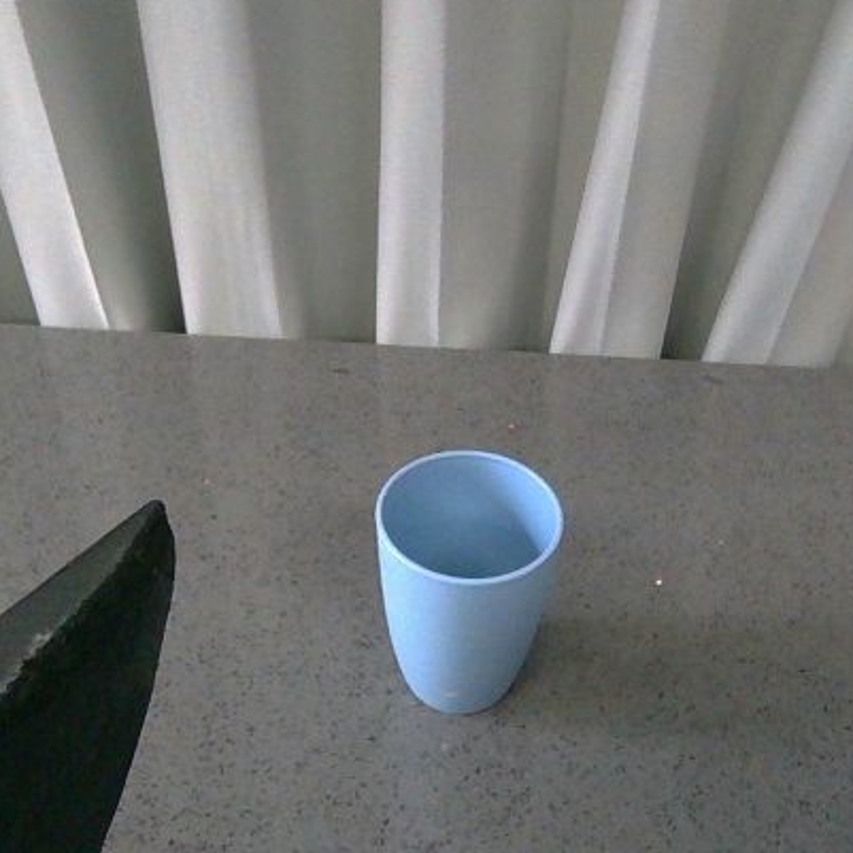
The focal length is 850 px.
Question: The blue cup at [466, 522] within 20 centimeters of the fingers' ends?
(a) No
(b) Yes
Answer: a

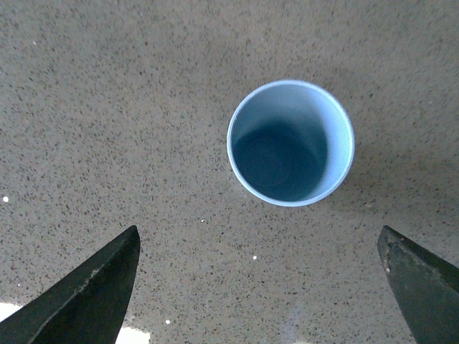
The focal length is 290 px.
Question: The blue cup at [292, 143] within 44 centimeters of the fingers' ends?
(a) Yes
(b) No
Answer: a

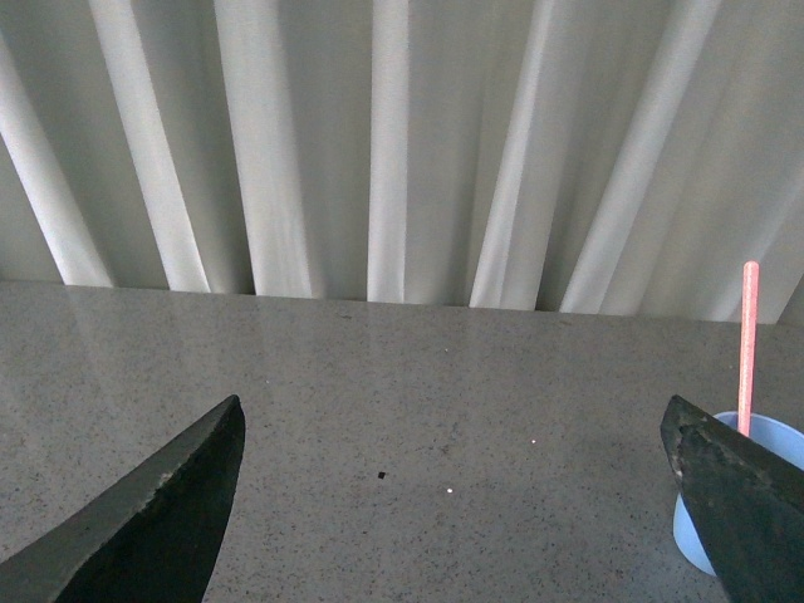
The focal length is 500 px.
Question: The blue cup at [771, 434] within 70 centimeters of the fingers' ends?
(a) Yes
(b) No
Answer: a

